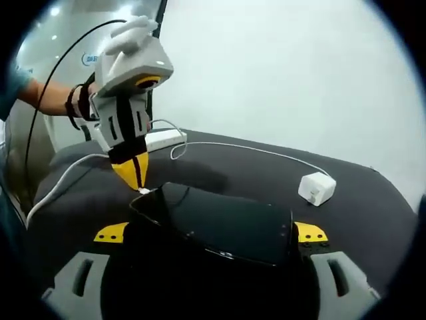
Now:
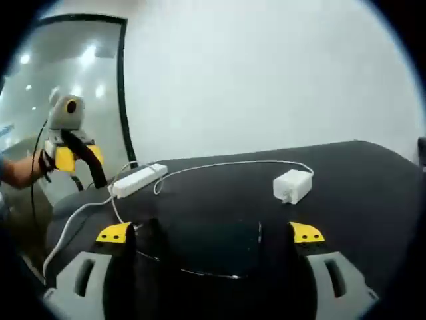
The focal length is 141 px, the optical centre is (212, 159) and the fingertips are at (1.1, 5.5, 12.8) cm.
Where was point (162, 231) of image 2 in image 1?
[177, 199]
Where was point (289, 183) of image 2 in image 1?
[318, 184]
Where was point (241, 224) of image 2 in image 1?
[268, 209]
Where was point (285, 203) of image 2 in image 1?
[307, 202]
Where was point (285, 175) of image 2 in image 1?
[314, 174]
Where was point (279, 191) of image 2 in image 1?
[306, 189]
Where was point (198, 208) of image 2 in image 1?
[220, 183]
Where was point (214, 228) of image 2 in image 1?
[239, 208]
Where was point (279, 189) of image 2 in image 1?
[306, 187]
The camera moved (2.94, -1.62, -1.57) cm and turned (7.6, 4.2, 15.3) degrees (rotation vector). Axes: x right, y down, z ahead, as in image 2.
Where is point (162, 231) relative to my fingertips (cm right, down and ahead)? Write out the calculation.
Same point in image 1: (177, 199)
Lens distortion: too large to triangulate
Depth by eye ≈ 16.2 cm
Right of the camera ≈ -6.6 cm
Down from the camera ≈ 9.5 cm
From the fingertips = (right, down, depth) - fingertips = (-6.6, 9.5, 16.2) - (1.1, 5.5, 12.8) = (-7.7, 4.0, 3.4) cm
Would closing now pinch that exact spot? no
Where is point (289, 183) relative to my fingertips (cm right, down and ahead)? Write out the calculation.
Same point in image 1: (318, 184)
Lens distortion: too large to triangulate
Depth by eye ≈ 16.4 cm
Right of the camera ≈ 10.1 cm
Down from the camera ≈ 3.2 cm
From the fingertips = (right, down, depth) - fingertips = (10.1, 3.2, 16.4) - (1.1, 5.5, 12.8) = (9.0, -2.3, 3.6) cm
Would closing now pinch that exact spot? no
